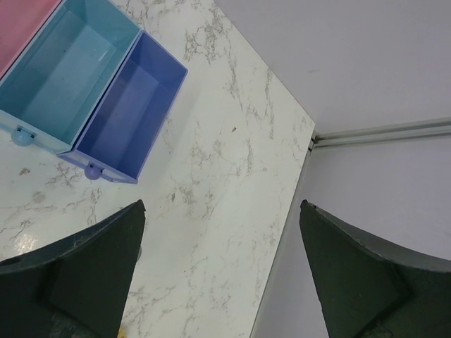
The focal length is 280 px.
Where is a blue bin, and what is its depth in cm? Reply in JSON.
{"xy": [111, 149], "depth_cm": 36.4}
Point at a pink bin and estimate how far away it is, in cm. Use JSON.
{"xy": [22, 17], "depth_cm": 30.4}
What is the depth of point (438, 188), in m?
0.496
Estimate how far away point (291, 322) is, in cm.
55.8
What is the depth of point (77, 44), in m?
0.340
